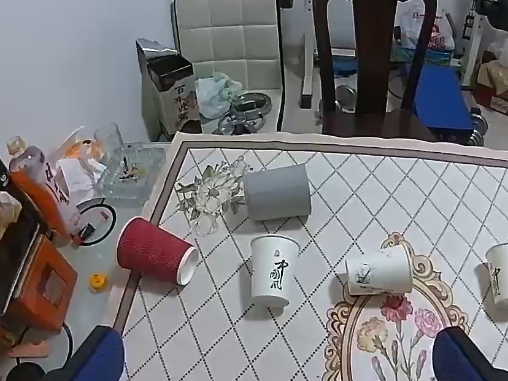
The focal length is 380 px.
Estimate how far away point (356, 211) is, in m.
0.632
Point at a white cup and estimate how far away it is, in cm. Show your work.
Pixel: (378, 273)
Opposite edges: (378, 251), (379, 293)
Size in pixels = sqrt((379 - 378)^2 + (293 - 251)^2) = 42 px
Physical size ≈ 5.7 cm
Depth = focal length * physical size / size in pixels = 380 * 5.7 / 42 = 51.6 cm
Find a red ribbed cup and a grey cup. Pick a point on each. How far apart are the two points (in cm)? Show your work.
Red ribbed cup: at (156, 258), depth ≈ 52.7 cm
Grey cup: at (278, 192), depth ≈ 57.9 cm
Offset in the image plane ≈ 20.3 cm
Depth offset = 57.9 - 52.7 = 5.2 cm
Total distance = sqrt(offset in the image plane^2 + depth offset^2) = sqrt(20.3^2 + 5.2^2) = 21.0 cm
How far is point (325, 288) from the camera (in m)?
0.547
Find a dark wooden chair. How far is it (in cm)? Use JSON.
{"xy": [372, 48], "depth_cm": 115.2}
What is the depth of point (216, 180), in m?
0.700
